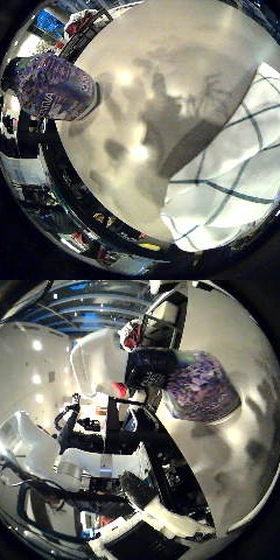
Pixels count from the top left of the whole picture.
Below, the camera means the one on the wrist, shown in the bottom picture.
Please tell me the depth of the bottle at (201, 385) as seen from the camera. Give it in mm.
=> approximately 78 millimetres
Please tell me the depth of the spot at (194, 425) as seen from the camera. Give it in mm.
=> approximately 224 millimetres
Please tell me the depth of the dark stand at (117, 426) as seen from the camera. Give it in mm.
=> approximately 642 millimetres
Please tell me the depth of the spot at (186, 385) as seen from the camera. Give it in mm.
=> approximately 86 millimetres
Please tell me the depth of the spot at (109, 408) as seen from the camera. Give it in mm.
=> approximately 826 millimetres
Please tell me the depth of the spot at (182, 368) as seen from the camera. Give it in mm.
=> approximately 75 millimetres
